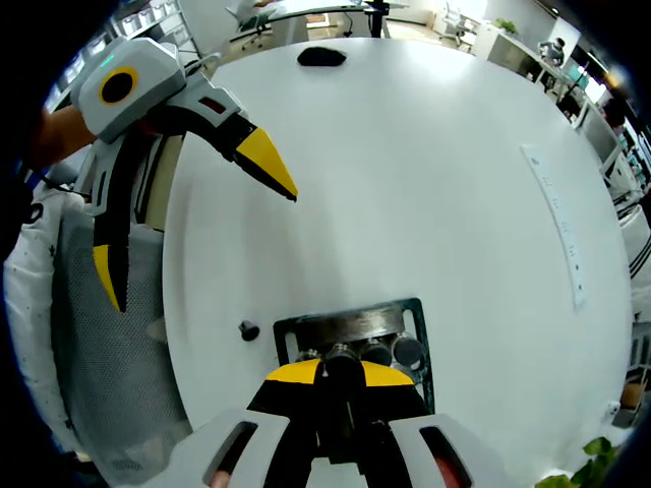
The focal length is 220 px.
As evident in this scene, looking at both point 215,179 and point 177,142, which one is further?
point 177,142

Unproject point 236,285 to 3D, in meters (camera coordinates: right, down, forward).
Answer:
(-0.100, 0.026, 0.201)

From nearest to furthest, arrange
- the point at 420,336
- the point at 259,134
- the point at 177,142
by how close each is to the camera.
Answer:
the point at 259,134, the point at 420,336, the point at 177,142

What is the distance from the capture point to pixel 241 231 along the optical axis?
214mm

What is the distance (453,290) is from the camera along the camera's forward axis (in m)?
0.192

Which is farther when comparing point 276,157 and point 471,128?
point 471,128

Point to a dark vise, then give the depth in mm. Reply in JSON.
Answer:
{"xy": [346, 325], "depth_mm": 148}

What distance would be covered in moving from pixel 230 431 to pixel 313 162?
0.248m

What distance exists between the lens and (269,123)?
0.821 ft

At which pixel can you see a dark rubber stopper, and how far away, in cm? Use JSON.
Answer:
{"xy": [338, 356], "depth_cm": 12.0}

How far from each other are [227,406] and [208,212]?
222mm

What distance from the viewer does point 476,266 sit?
0.644 ft

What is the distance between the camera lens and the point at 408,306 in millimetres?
187

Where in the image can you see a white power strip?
(558, 217)

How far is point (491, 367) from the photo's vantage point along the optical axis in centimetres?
17.0

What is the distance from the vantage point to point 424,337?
17.9 cm

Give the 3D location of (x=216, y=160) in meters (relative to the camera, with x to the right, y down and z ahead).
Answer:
(-0.164, -0.137, 0.240)

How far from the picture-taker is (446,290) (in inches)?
7.58

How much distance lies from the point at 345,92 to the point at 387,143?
132 mm

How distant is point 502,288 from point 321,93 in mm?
369
